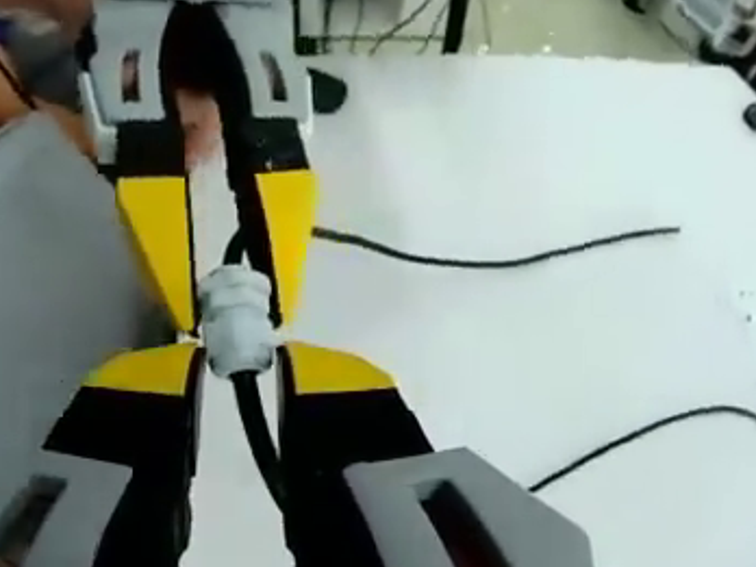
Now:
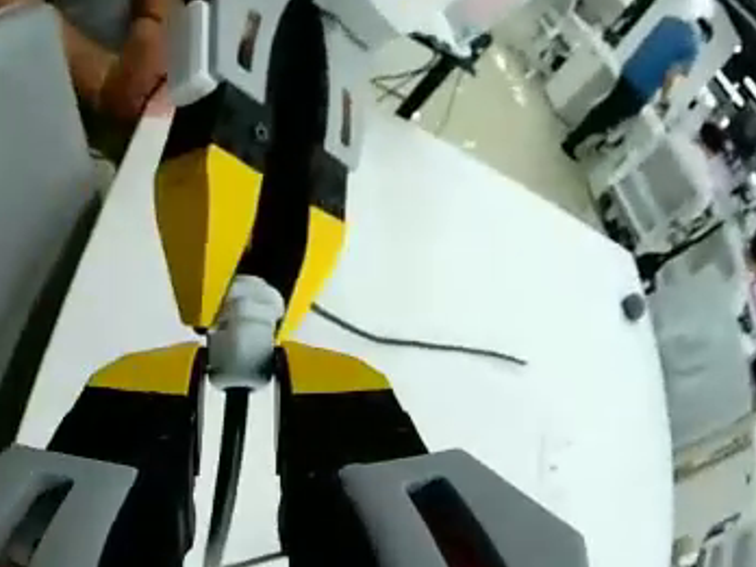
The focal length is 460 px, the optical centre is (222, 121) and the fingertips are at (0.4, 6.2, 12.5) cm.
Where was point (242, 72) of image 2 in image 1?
[133, 106]
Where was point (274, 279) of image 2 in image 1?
[258, 256]
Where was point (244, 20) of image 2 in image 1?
[121, 65]
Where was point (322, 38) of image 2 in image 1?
[221, 24]
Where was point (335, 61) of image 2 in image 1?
[241, 34]
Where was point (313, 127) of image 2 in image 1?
[240, 102]
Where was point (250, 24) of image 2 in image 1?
[129, 64]
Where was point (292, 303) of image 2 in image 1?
[278, 275]
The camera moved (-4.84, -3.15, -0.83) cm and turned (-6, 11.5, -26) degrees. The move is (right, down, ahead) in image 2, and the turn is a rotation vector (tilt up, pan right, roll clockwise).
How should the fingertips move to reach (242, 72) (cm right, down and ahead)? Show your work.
In image 1: (133, 106)
Lens distortion: small
Without the rotation = (133, 106) rotated by (6, -11.5, 26) degrees = (62, -5)
Parallax in x = 62 - 242 = -180 px
Pixels from centre = 62 - 222 = -160 px
Depth = (focal length · move right - pixels from centre · move ahead) / parallax = (460 · (-4.84) - (-160) · (-0.83)) / (-180) = (-2226.4 - 132.8) / (-180) = -2359.2 / (-180) = 13.1 cm
Right of the camera = (x - centre x) · depth / focal length = (242 - 222) · 13.1 / 460 = 0.6 cm
Down from the camera = (y - centre y) · depth / focal length = (72 - 121) · 13.1 / 460 = -1.4 cm
From the fingertips = (right, down, depth) - fingertips = (0.6, -1.4, 13.1) - (0.4, 6.2, 12.5) = (0.2, -7.6, 0.6) cm
Between the fingers? no
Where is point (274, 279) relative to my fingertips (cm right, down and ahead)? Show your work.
In image 1: (258, 256)
Lens distortion: small
Without the rotation = (258, 256) rotated by (6, -11.5, 26) degrees = (117, 190)
Parallax in x = 117 - 274 = -157 px
Pixels from centre = 117 - 222 = -105 px
Depth = (focal length · move right - pixels from centre · move ahead) / parallax = (460 · (-4.84) - (-105) · (-0.83)) / (-157) = (-2226.4 - 87.15) / (-157) = -2313.55 / (-157) = 14.7 cm
Right of the camera ≈ 1.8 cm
Down from the camera ≈ 5.3 cm
From the fingertips = (right, down, depth) - fingertips = (1.8, 5.3, 14.7) - (0.4, 6.2, 12.5) = (1.4, -0.9, 2.2) cm
Between the fingers? no
